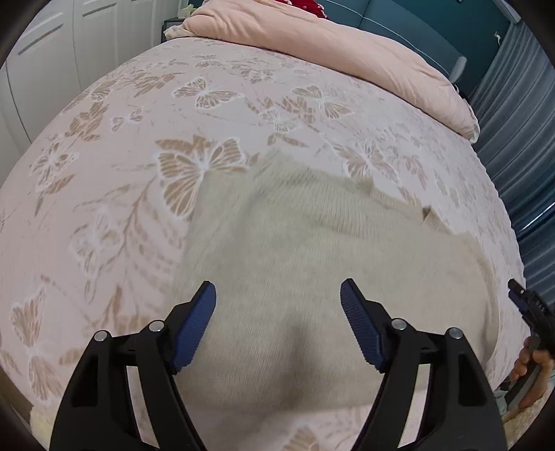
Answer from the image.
<question>camera to the surface at <347, 92> distance pls</question>
<answer>roughly 52.3 cm</answer>
<question>How far into the scene is the surface at <437, 103>, counting from the camera?</question>
<answer>roughly 77.4 cm</answer>
<question>Depth reading at the surface at <311, 70>?</question>
<answer>roughly 54.9 cm</answer>
<question>how far away is the surface at <311, 70> from the surface at <437, 103></question>
<answer>roughly 81.8 cm</answer>
<question>Between the surface at <362, 178> and the surface at <347, 92>, how far is it?</question>
<answer>roughly 38.8 cm</answer>
<question>Given 32 cm, is the surface at <382, 81> nearer the camera than that?</question>
<answer>no</answer>
<question>What's the additional depth of the surface at <312, 71> compared with the surface at <181, 144>?</question>
<answer>roughly 29.7 cm</answer>
<question>Camera-to-surface at <362, 178> range?</question>
<answer>roughly 31.8 cm</answer>
